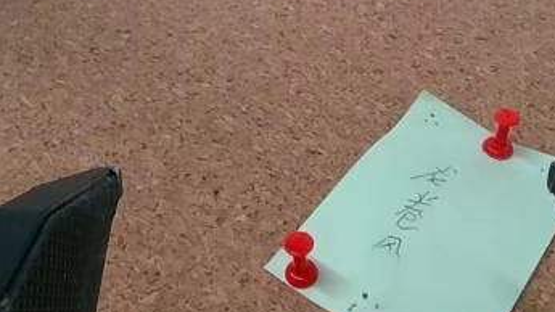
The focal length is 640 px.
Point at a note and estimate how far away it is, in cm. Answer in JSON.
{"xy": [433, 234], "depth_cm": 15.2}
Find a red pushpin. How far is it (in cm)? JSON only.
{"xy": [301, 272], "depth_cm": 14.3}
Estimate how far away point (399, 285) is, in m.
0.14
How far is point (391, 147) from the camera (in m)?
0.17
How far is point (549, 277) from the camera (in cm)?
14.5
